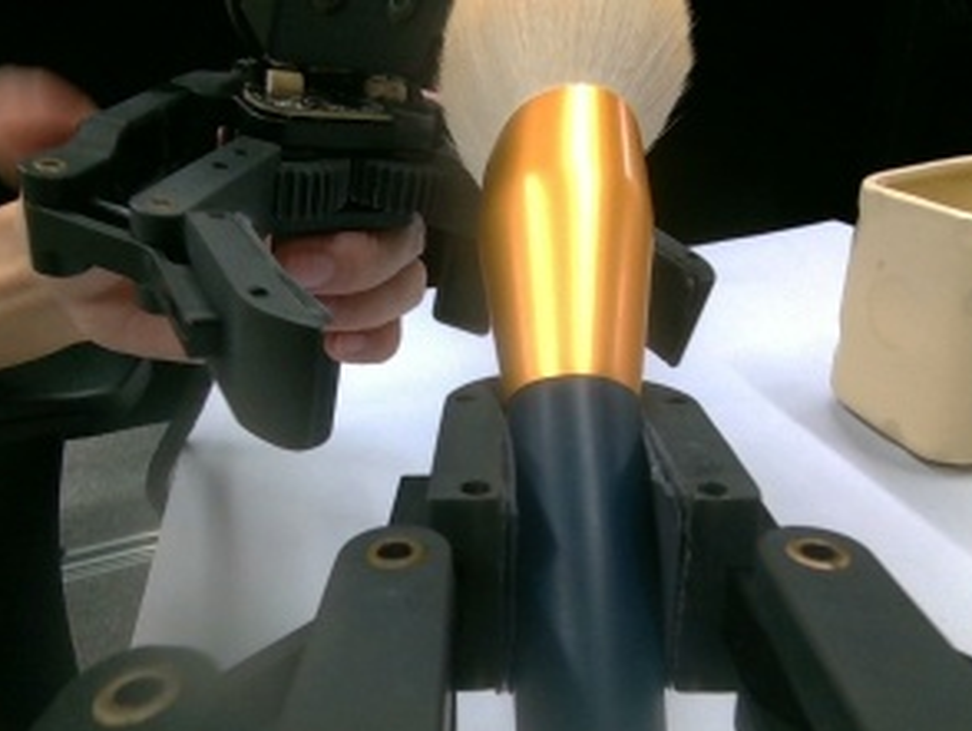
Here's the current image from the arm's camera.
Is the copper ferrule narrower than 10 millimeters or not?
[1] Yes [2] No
2
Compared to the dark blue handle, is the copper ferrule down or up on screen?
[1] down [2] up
2
